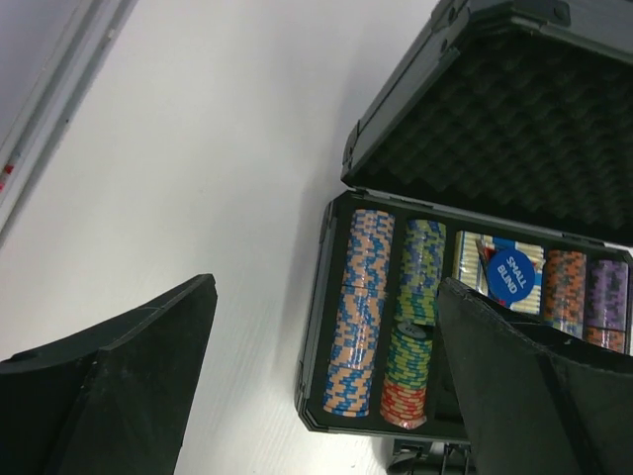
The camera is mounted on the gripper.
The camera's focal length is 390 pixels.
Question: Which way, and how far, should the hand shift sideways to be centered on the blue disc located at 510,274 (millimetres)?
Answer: Right: 169 millimetres.

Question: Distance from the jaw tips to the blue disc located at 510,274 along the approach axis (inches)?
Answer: ~4.7 inches.

